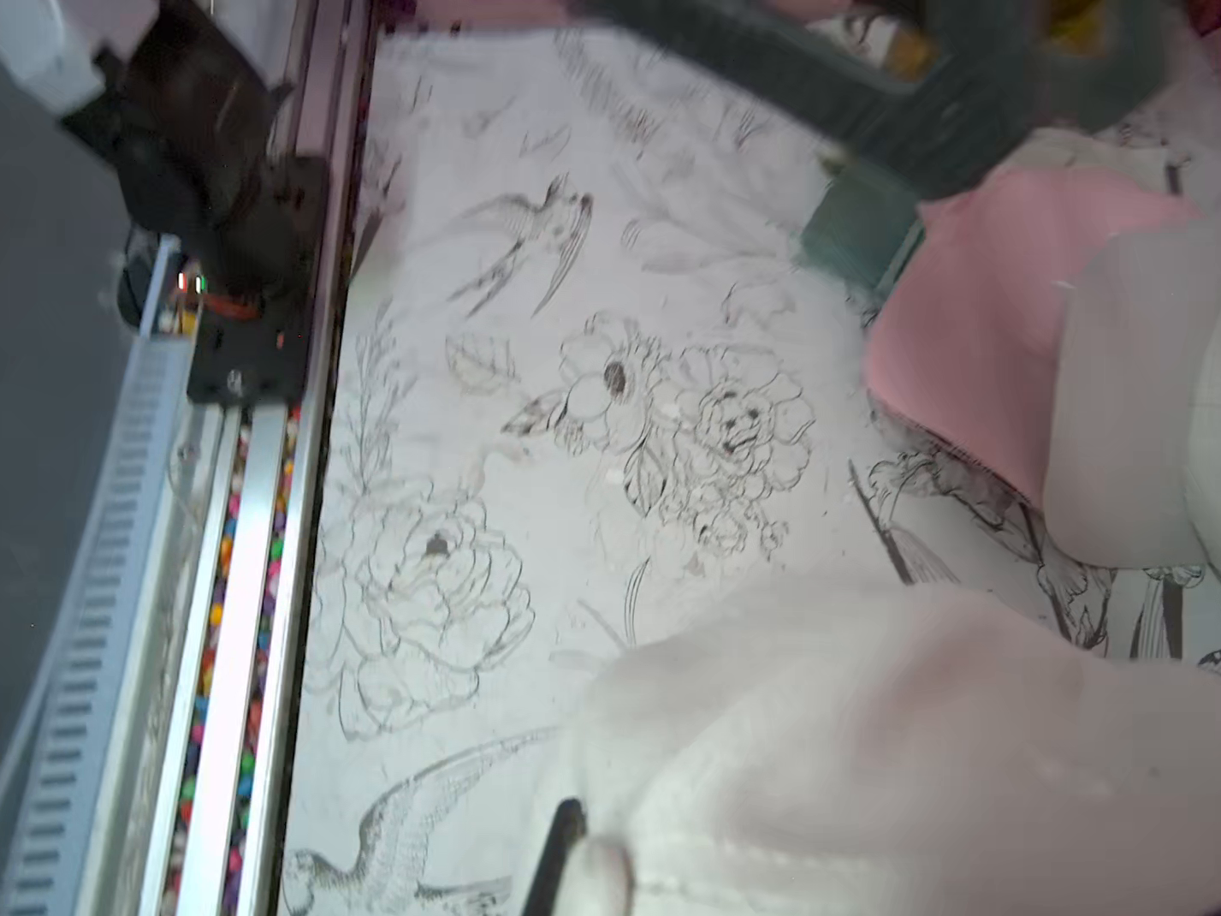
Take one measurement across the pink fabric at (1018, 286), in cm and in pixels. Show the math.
Physical size ≈ 17.5 cm
Edge pixels: (936, 433), (1085, 167)
Apparent size = √((1085 − 936)² + (433 − 167)²) = 305 px
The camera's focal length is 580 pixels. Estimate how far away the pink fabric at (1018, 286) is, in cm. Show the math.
Depth = focal length × physical size ÷ apparent size = 580 × 17.5 ÷ 305 = 33.3 cm
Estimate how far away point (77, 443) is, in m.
0.368
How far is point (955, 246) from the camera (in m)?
0.375
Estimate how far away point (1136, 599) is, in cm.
33.7
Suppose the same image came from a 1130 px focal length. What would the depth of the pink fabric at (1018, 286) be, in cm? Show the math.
Depth = focal length × physical size ÷ apparent size = 1130 × 17.5 ÷ 305 = 64.8 cm
